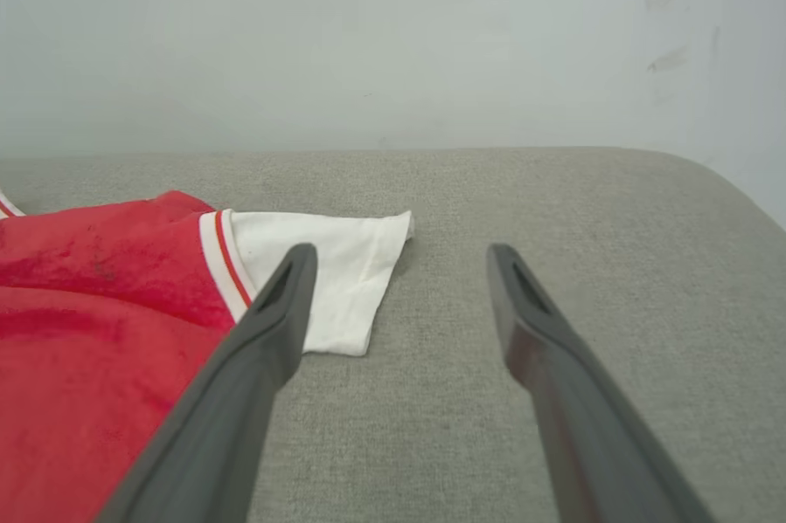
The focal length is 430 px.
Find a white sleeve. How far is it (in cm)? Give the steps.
Pixel: (357, 244)
Endpoints: (320, 216), (321, 351)
Apparent size = √((321 - 320)² + (351 - 216)²) = 135 px
Real size ≈ 7.6 cm
Distance = focal length · real size / apparent size = 430 · 7.6 / 135 = 24.2 cm
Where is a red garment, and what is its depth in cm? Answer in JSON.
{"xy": [34, 326], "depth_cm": 21.5}
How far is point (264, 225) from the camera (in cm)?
23.8
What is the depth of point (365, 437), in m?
0.18
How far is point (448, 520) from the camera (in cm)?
16.1
